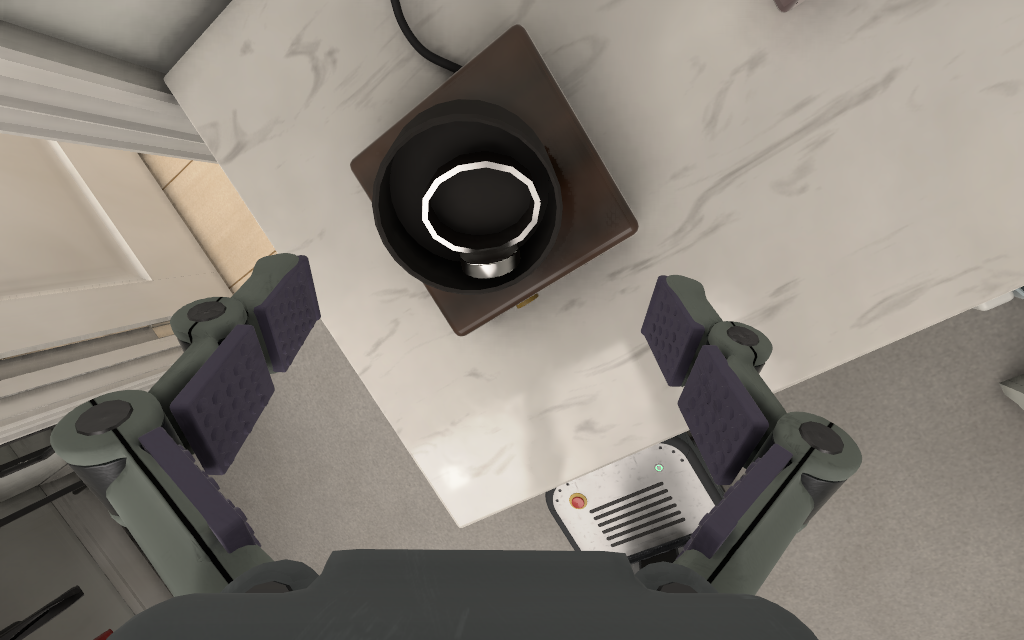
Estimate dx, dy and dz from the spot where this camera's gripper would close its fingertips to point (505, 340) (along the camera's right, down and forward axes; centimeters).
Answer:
(0.3, 2.5, 21.3)

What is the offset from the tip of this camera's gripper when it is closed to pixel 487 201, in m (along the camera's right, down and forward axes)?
(-0.006, -0.058, 0.105)

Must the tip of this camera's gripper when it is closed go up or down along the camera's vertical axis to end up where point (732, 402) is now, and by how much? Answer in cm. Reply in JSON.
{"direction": "down", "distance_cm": 2.7}

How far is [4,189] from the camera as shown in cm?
110.2

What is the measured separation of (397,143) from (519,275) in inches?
3.53

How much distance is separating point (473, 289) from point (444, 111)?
3.56 inches

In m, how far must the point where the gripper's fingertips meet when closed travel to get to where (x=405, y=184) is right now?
0.127

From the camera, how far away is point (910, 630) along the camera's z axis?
1.279 metres

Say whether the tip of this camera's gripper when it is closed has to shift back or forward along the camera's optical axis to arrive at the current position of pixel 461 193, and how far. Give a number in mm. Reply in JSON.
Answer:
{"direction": "forward", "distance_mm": 102}

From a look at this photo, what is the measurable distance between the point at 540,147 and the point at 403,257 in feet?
0.297

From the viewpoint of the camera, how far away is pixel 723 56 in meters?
0.278

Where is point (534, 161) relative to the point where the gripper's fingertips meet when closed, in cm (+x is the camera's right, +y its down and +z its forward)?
(2.0, -7.7, 9.4)

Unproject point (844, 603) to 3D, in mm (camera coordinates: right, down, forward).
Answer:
(998, 851, 1305)

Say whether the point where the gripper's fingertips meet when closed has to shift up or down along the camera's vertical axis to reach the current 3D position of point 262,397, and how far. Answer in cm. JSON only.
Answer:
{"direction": "down", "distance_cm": 2.7}

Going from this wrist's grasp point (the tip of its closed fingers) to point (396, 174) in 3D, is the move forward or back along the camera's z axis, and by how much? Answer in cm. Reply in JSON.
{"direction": "forward", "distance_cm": 9.4}

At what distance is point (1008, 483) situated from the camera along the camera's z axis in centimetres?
113.8

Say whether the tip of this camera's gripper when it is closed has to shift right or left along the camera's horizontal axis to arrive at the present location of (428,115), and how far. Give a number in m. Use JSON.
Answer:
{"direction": "left", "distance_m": 0.030}

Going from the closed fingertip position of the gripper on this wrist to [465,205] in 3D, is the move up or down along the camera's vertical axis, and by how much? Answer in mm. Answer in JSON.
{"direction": "up", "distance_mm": 56}

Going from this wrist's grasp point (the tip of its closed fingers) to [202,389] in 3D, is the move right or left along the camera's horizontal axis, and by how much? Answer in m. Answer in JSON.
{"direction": "left", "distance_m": 0.052}

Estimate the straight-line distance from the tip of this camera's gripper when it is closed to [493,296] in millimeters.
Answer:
145
